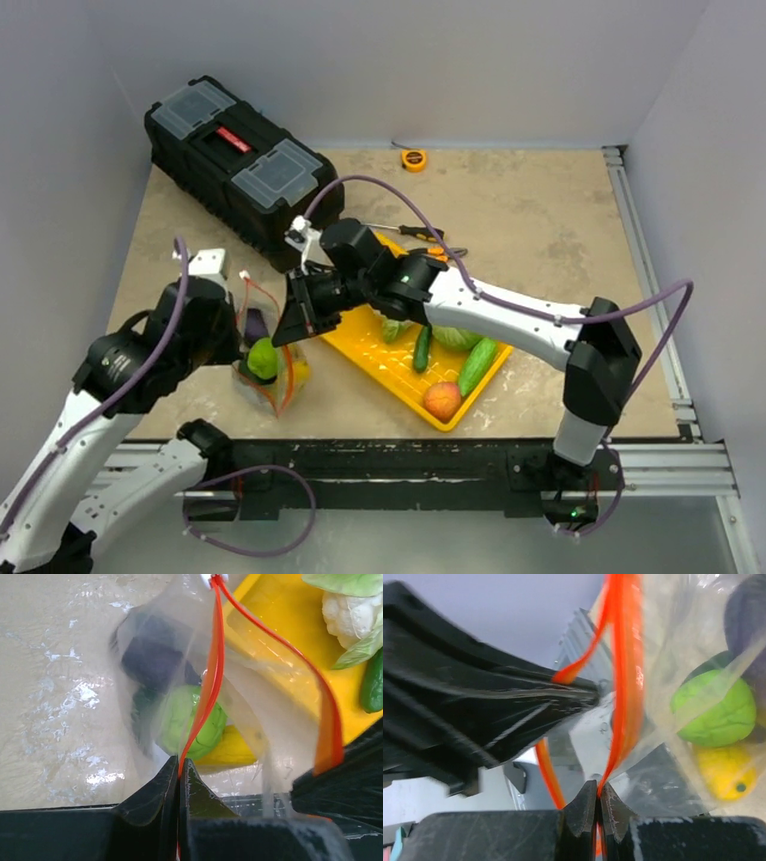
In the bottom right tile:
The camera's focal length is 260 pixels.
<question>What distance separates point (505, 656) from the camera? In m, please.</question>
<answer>~0.155 m.</answer>
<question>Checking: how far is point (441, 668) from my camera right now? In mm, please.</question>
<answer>~122 mm.</answer>
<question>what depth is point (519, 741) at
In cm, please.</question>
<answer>~17.4 cm.</answer>
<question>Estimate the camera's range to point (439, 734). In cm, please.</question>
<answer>~13.3 cm.</answer>
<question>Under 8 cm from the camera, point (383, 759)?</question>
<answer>No.</answer>
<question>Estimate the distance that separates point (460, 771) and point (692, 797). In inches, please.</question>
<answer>~11.6 in.</answer>
